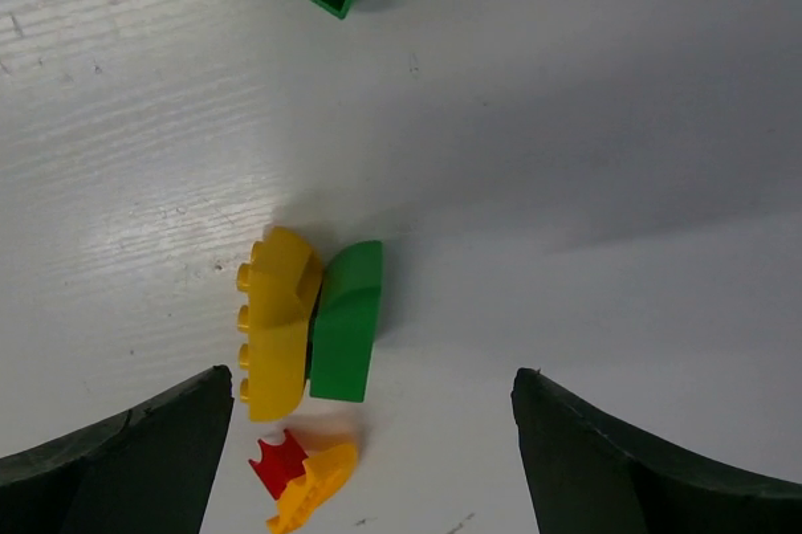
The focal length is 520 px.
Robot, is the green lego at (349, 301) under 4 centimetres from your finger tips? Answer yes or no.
yes

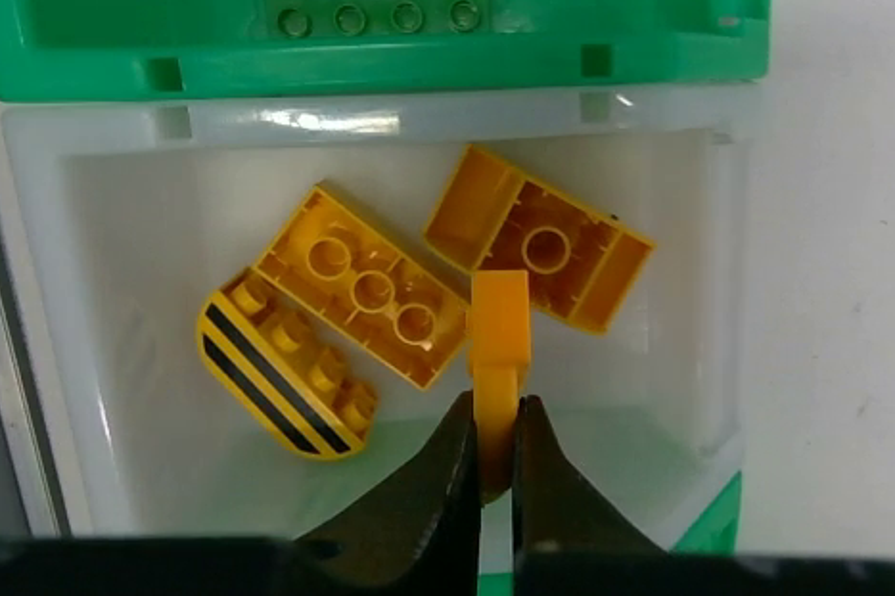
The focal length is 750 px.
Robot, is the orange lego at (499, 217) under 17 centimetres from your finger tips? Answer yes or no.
yes

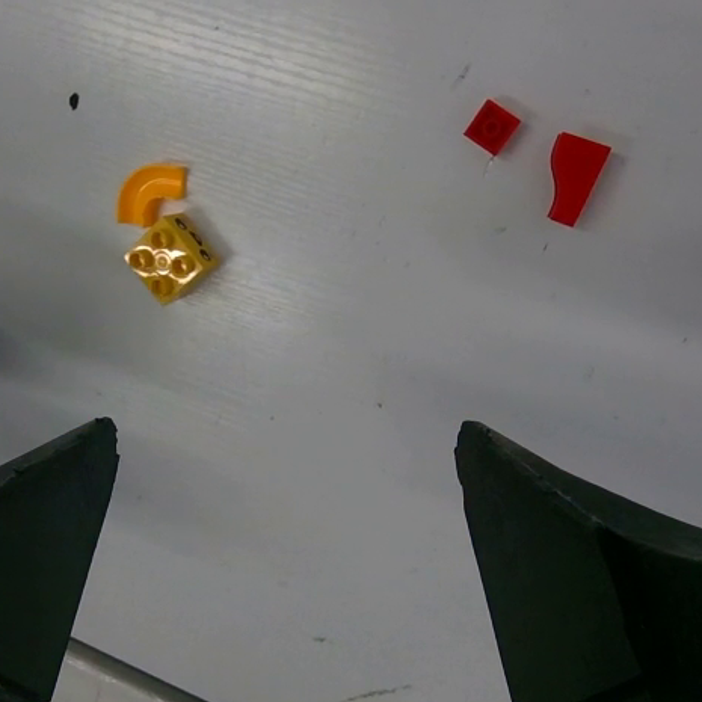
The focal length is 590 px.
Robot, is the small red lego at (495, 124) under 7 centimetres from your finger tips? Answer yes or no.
no

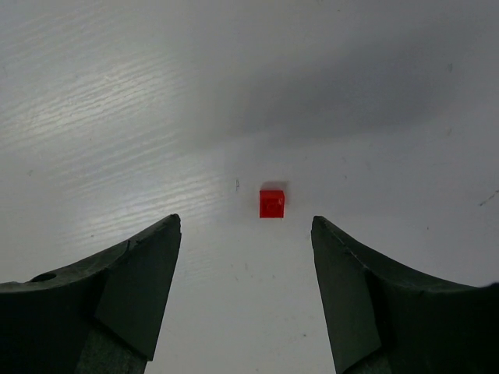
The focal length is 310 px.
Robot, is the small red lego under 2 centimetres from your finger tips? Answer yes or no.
no

